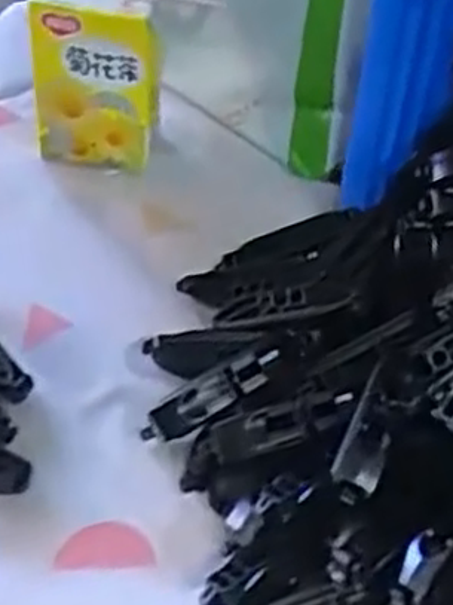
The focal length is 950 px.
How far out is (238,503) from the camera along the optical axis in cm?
40.4

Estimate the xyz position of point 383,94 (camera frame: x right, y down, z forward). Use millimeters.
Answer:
(78, -103, 459)

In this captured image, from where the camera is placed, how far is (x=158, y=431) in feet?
1.419

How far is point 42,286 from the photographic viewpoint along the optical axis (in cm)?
49.2

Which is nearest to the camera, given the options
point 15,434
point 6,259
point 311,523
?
point 311,523

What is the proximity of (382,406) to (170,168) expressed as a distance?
0.232 meters

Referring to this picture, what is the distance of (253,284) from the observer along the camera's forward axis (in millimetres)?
466

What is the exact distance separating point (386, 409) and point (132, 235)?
0.190m

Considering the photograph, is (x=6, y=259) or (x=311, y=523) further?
(x=6, y=259)

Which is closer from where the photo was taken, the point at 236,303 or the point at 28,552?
the point at 28,552

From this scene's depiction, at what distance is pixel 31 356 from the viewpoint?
1.485 ft

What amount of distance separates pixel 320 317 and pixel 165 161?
176mm

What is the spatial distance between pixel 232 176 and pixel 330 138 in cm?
6.3

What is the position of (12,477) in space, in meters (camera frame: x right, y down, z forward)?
(-0.088, 0.071, 0.409)

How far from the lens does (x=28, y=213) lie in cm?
53.3

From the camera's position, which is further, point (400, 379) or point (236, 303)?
point (236, 303)

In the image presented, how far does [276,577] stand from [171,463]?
0.261ft

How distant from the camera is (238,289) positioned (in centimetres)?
46.9

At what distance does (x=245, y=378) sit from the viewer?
43.3 cm

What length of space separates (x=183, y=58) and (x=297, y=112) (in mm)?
84

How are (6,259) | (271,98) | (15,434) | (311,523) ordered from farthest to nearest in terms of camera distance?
(271,98), (6,259), (15,434), (311,523)

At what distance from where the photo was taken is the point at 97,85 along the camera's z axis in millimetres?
517

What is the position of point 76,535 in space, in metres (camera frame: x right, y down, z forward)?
(-0.060, 0.093, 0.402)
